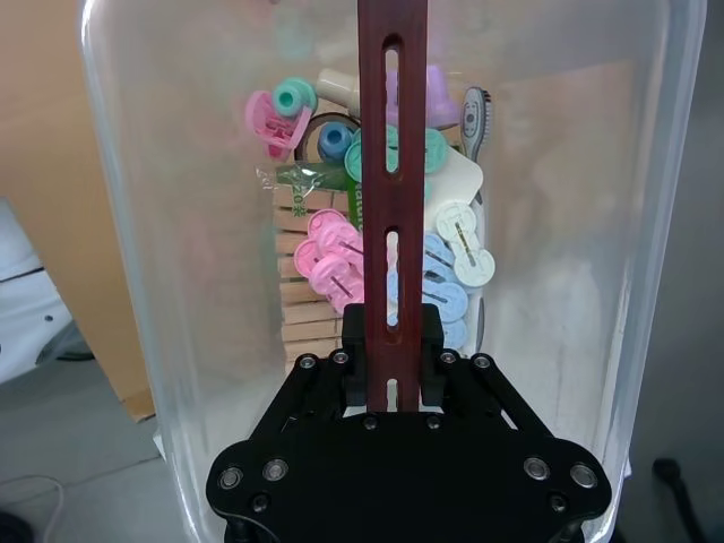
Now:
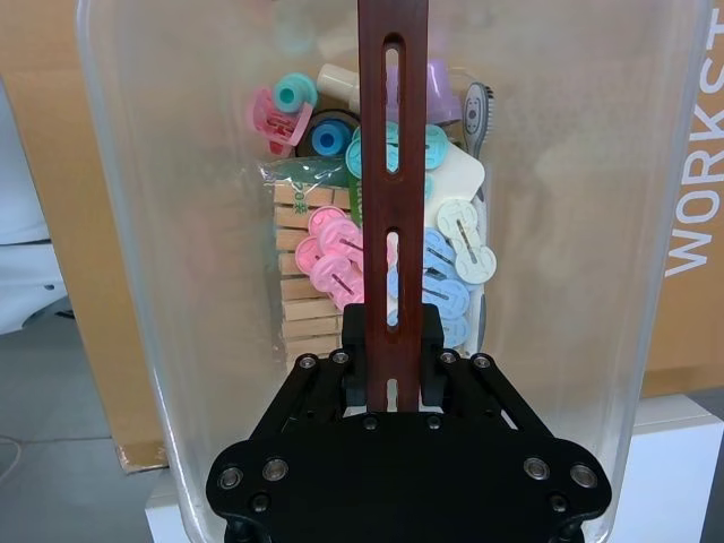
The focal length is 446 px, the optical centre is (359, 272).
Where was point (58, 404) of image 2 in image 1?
[87, 443]
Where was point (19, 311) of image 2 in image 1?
[30, 349]
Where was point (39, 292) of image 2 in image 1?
[41, 325]
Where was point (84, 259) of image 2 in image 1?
[60, 254]
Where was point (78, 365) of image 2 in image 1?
[96, 403]
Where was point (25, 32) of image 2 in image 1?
out of view
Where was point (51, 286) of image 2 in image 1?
[50, 317]
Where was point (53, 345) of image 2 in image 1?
[70, 390]
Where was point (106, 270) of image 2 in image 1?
[79, 258]
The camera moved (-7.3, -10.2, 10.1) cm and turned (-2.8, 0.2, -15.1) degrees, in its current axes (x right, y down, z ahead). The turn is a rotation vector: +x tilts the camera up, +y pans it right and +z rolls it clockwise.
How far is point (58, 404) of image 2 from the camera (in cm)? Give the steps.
In image 1: (87, 443)
Lens distortion: small
Without the rotation = (87, 443) rotated by (2.8, -0.2, 15.1) degrees = (57, 344)
Disparity in y = 344 - 404 = -60 px
Pixels from centre = 344 - 272 = 72 px
Depth = (focal length * move down - pixels from centre * move ahead) / disparity = (446 * (-10.2) - 72 * 10.1) / (-60) = (-4549.2 - 727.2) / (-60) = -5276.4 / (-60) = 87.9 cm
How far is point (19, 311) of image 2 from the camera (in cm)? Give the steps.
In image 1: (30, 349)
Lens distortion: small
Without the rotation = (30, 349) rotated by (2.8, -0.2, 15.1) degrees = (23, 239)
Disparity in y = 239 - 311 = -72 px
Pixels from centre = 239 - 272 = -33 px
Depth = (focal length * move down - pixels from centre * move ahead) / disparity = (446 * (-10.2) - (-33) * 10.1) / (-72) = (-4549.2 - (-333.3)) / (-72) = -4215.9 / (-72) = 58.6 cm
